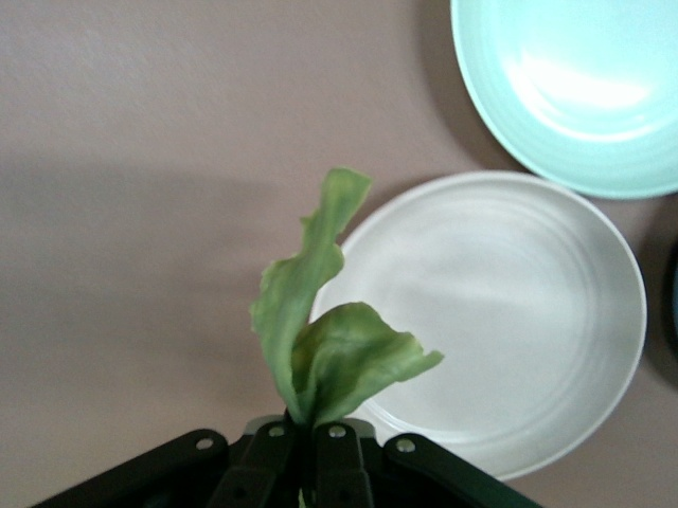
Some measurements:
Q1. Could you tell me how far apart pixel column 367, row 171 and pixel column 113, row 423 really are? Roughly is fine. Answer in a sentence.
A1. Measured point to point, pixel column 367, row 171 and pixel column 113, row 423 are 23 centimeters apart.

Q2. How big is the depth gap between pixel column 113, row 423 and pixel column 367, row 171? Roughly is fine. Answer in a sentence.
A2. From the camera, pixel column 113, row 423 is more distant than pixel column 367, row 171 by 4 centimeters.

Q3. Please report the distance between the lens and pixel column 350, row 350. Roughly is fine. Answer in a sentence.
A3. From where the picture was taken, pixel column 350, row 350 is about 13 centimeters away.

